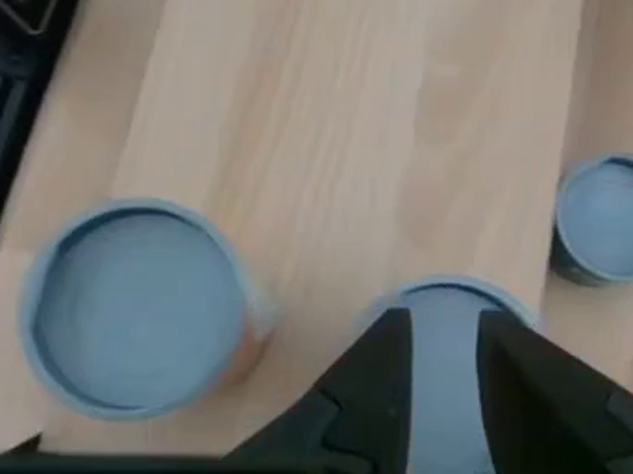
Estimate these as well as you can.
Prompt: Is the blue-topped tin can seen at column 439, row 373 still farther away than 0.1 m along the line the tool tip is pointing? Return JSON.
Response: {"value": false}

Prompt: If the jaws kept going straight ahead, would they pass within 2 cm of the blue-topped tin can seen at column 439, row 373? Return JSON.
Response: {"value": false}

